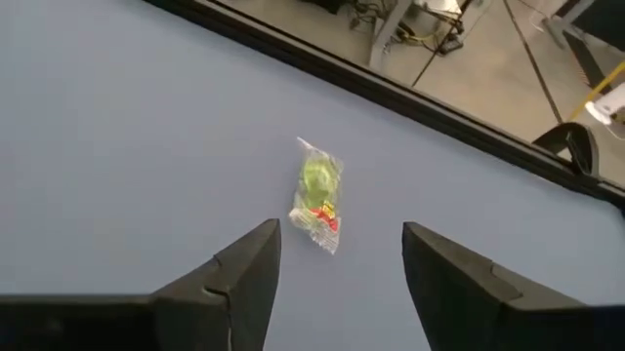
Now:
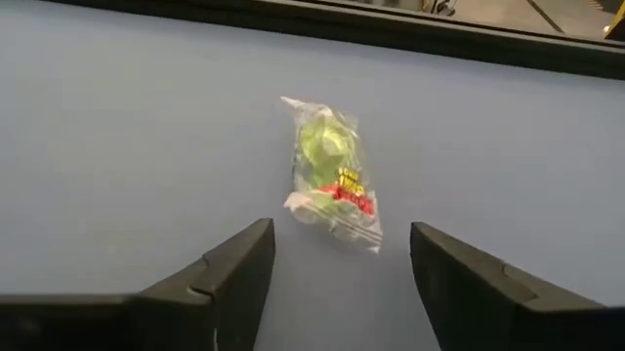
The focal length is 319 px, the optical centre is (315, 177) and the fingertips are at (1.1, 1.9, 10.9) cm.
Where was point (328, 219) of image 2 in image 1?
[311, 229]
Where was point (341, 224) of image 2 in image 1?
[317, 233]
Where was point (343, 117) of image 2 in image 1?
[335, 163]
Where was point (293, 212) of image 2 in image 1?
[293, 221]
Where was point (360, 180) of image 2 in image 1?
[334, 209]
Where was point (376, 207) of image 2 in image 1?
[339, 226]
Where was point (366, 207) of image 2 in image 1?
[334, 226]
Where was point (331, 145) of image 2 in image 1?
[324, 180]
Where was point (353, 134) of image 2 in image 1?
[337, 177]
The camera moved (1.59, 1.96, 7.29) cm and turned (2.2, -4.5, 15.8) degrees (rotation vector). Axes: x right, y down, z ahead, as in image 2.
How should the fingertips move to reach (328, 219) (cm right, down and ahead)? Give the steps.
Match in image 1: (311, 229)
Lens distortion: small
With the camera's turn undone = (311, 229) rotated by (-2.2, 4.5, -15.8) degrees = (352, 237)
Disparity in x = 352 - 328 = 24 px
Pixels from centre = 352 - 315 = 37 px
Depth = (focal length × move right - pixels from centre × move ahead) / disparity = (319 × 1.59 - 37 × 7.29) / 24 = (507.21 - 269.73) / 24 = 237.48 / 24 = 9.9 cm
Right of the camera = (x - centre x) × depth / focal length = (328 - 315) × 9.9 / 319 = 0.4 cm
Down from the camera = (y - centre y) × depth / focal length = (219 - 177) × 9.9 / 319 = 1.3 cm
From the fingertips = (right, down, depth) - fingertips = (0.4, 1.3, 9.9) - (1.1, 1.9, 10.9) = (-0.7, -0.6, -1.0) cm
Between the fingers? yes
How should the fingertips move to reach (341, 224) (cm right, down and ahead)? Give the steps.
Match in image 1: (317, 233)
Lens distortion: small
With the camera's turn undone = (317, 233) rotated by (-2.2, 4.5, -15.8) degrees = (359, 240)
Disparity in x = 359 - 341 = 18 px
Pixels from centre = 359 - 315 = 44 px
Depth = (focal length × move right - pixels from centre × move ahead) / disparity = (319 × 1.59 - 44 × 7.29) / 18 = (507.21 - 320.76) / 18 = 186.45 / 18 = 10.4 cm
Right of the camera = (x - centre x) × depth / focal length = (341 - 315) × 10.4 / 319 = 0.8 cm
Down from the camera = (y - centre y) × depth / focal length = (224 - 177) × 10.4 / 319 = 1.5 cm
From the fingertips = (right, down, depth) - fingertips = (0.8, 1.5, 10.4) - (1.1, 1.9, 10.9) = (-0.3, -0.4, -0.5) cm
Between the fingers? yes
